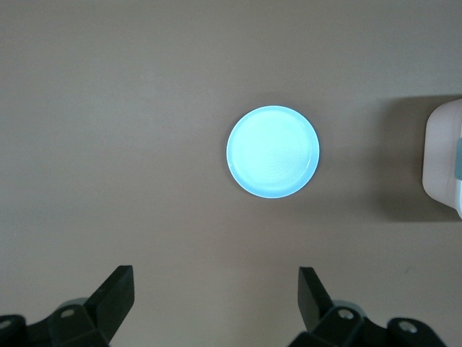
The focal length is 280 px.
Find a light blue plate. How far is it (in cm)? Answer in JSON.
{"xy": [273, 142], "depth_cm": 57.0}
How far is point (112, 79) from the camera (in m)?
0.570
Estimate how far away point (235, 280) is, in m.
0.626
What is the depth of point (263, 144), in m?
0.571
